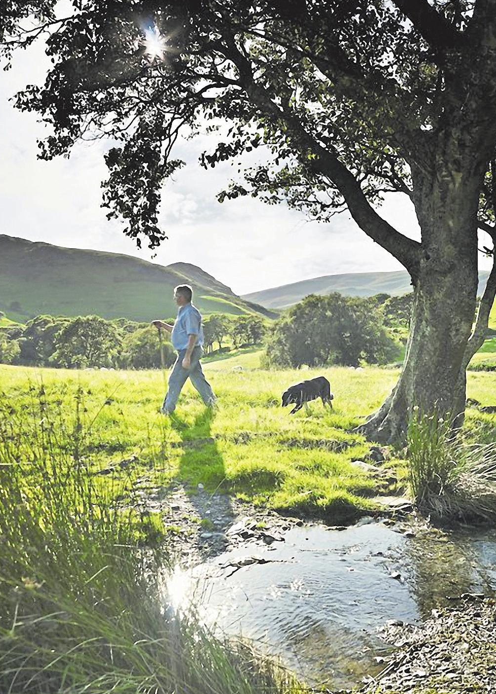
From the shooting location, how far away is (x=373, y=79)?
422 inches

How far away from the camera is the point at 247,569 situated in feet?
22.4

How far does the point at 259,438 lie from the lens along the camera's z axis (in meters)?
12.9

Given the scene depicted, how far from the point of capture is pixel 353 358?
71.7 metres

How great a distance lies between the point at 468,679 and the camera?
4.52 m

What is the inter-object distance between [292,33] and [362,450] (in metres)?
7.91

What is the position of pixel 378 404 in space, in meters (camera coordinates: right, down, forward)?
(3.71, 1.65, 17.20)

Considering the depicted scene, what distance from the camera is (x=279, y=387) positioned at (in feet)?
65.1

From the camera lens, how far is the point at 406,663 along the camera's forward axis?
482 cm

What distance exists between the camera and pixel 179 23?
34.4 feet

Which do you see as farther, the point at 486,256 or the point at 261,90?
the point at 486,256

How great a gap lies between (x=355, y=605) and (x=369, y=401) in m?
12.1

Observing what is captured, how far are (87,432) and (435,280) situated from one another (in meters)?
8.93

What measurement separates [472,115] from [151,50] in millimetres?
6130

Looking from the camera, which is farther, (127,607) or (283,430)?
(283,430)

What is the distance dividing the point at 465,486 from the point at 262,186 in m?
10.3

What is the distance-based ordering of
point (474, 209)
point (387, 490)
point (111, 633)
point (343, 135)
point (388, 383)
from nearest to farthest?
1. point (111, 633)
2. point (387, 490)
3. point (474, 209)
4. point (343, 135)
5. point (388, 383)

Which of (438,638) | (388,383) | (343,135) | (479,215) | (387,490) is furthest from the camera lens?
(388,383)

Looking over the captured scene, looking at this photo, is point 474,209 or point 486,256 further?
point 486,256

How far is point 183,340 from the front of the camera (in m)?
14.2

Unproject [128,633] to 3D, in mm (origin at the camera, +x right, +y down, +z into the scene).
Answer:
(-729, 1743, 3680)

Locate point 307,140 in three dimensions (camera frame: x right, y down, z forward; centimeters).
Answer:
(121, -423, 1256)

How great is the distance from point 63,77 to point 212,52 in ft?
10.7
